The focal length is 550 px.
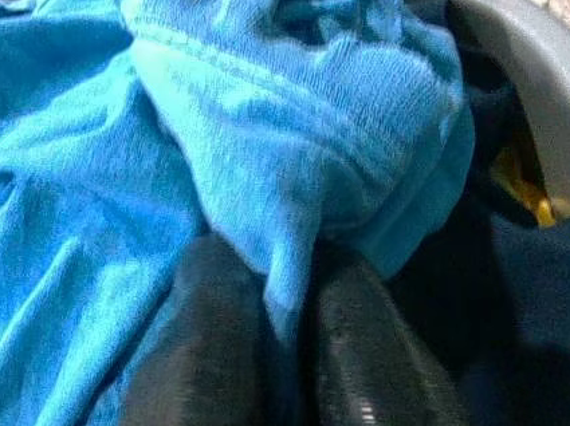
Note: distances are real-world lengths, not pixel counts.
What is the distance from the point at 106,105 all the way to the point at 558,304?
11.7 cm

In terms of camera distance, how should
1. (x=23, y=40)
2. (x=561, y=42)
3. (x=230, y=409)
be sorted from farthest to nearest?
1. (x=561, y=42)
2. (x=23, y=40)
3. (x=230, y=409)

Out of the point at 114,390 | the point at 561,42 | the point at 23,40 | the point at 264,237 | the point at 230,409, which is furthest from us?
the point at 561,42

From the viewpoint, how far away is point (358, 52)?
0.330ft

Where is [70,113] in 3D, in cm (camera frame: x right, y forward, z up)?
(-5.0, 12.2, 2.3)

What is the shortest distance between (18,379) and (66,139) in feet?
0.178

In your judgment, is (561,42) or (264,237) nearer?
(264,237)

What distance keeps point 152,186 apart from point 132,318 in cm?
2.8

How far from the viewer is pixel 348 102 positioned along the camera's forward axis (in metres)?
0.091

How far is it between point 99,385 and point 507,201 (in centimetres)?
15.4

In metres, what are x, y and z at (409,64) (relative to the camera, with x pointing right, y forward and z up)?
(0.022, 0.098, 0.026)

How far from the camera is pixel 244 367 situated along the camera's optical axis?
0.062m

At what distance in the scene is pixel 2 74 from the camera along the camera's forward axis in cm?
13.5

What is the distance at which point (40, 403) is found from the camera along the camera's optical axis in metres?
0.108

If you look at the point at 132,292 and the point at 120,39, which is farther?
the point at 120,39

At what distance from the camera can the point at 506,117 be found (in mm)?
236

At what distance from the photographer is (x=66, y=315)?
0.113 metres

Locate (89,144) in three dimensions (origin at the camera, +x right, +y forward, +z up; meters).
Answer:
(-0.042, 0.113, 0.015)

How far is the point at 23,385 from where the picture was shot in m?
0.110

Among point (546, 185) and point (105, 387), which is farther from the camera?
point (546, 185)

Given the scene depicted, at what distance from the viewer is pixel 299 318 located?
2.83 inches

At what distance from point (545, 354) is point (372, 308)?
0.086 meters
